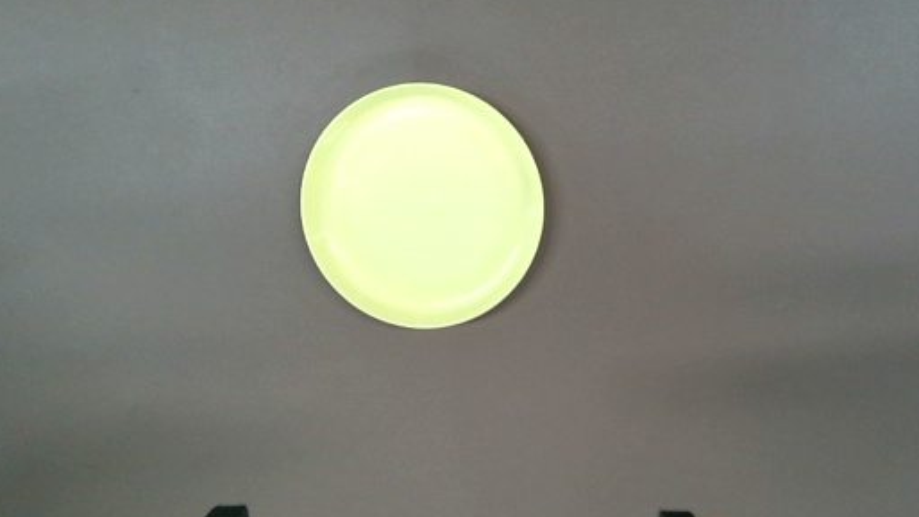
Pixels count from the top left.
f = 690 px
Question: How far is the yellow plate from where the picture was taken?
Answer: Roughly 53.7 cm from the viewpoint.

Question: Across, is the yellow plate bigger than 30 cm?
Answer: no

